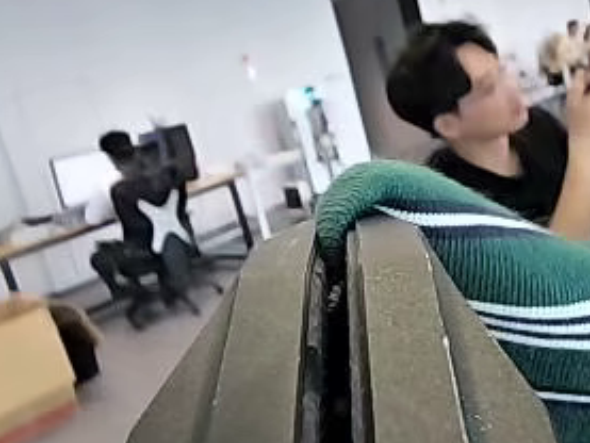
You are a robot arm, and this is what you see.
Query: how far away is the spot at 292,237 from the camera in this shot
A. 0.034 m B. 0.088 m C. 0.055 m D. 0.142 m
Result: B. 0.088 m
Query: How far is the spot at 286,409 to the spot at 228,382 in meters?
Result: 0.007 m
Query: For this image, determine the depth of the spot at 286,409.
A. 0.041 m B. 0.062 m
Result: B. 0.062 m
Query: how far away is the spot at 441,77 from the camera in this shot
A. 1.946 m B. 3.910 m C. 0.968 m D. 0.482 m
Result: C. 0.968 m
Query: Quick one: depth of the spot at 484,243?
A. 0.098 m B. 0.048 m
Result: A. 0.098 m
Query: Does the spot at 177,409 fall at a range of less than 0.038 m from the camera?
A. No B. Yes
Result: A. No
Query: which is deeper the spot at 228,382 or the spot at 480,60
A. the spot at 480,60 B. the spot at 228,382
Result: A. the spot at 480,60
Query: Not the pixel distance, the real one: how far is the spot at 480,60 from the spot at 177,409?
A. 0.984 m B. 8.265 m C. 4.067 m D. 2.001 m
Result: A. 0.984 m
